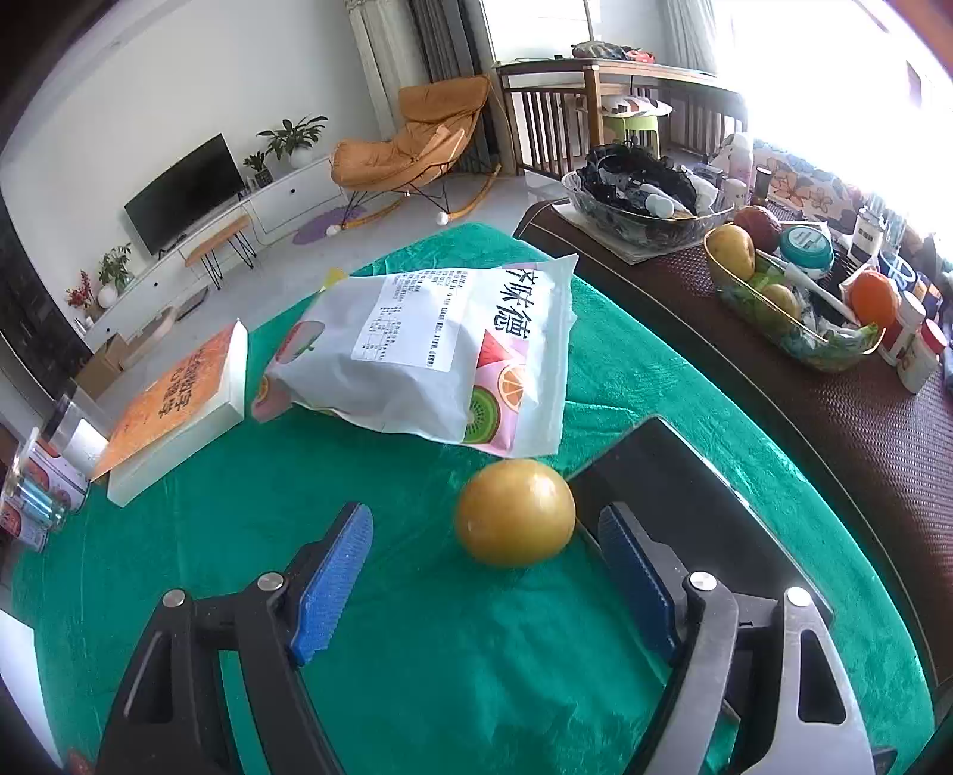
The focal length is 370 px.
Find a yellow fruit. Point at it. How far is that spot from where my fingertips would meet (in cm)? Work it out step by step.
Where the fingertips would meet: pixel (485, 511), depth ≈ 12.9 cm
Yellow fruit: pixel (515, 520), depth ≈ 13.1 cm
Ahead = object depth - fingertip depth = 13.1 - 12.9 = 0.2 cm
Right of the fingertips ≈ 1.1 cm
Down from the fingertips ≈ 0.4 cm
Distance = sqrt(ahead^2 + right^2 + down^2) = sqrt(0.2^2 + 1.1^2 + 0.4^2) = 1.2 cm
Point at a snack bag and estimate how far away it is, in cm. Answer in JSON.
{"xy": [441, 358], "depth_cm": 19.7}
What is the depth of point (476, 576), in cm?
16.4
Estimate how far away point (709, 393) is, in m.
0.20
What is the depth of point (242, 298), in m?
1.61
